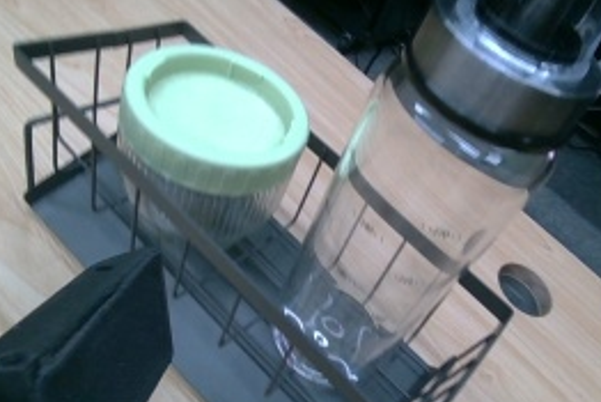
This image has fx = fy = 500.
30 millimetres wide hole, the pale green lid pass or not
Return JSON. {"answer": false}
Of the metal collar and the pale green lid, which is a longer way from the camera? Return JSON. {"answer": "pale green lid"}
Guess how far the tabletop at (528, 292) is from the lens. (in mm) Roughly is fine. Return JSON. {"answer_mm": 392}
